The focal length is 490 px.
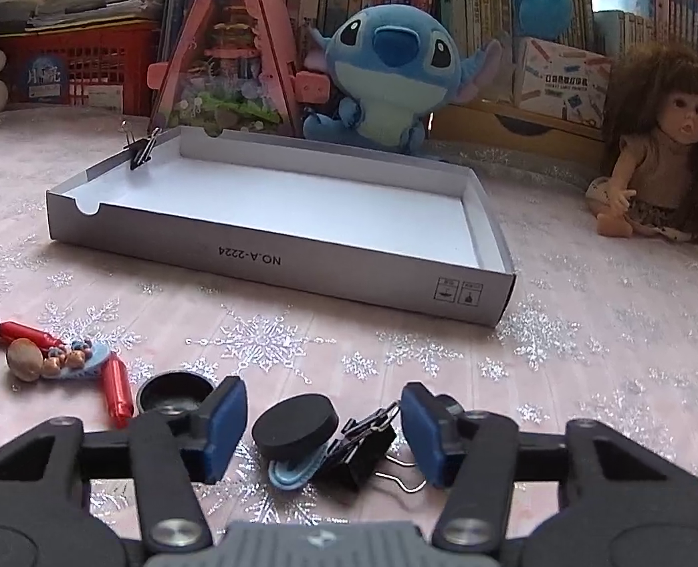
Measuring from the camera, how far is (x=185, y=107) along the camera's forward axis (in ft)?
1.745

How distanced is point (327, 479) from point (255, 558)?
132 mm

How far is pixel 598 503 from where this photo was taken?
60mm

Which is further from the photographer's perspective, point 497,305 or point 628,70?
point 628,70

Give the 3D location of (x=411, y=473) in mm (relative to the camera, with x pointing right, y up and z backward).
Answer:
(25, -76, -189)

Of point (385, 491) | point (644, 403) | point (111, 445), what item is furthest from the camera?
point (644, 403)

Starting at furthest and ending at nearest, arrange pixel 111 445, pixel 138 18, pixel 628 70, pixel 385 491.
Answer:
pixel 138 18, pixel 628 70, pixel 385 491, pixel 111 445

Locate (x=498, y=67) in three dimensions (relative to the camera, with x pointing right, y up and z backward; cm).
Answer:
(18.5, 26.1, -55.0)

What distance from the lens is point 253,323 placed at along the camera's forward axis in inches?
10.21

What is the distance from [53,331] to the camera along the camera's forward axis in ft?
0.732

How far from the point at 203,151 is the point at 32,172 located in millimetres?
178

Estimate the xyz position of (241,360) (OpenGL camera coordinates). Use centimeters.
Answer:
(-5.1, -3.7, -23.2)

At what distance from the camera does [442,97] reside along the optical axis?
0.511m

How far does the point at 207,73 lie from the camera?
522 millimetres

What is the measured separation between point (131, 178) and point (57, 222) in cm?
11.4

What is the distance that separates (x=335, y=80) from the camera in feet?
1.711

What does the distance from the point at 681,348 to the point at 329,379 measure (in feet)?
0.828

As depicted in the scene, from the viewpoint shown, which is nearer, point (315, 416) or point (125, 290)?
point (315, 416)

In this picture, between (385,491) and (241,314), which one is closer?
(385,491)

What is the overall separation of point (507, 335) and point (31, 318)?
271 millimetres

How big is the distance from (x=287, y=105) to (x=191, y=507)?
51.1cm

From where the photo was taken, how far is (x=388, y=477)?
18.5 centimetres

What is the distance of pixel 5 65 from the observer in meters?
0.582
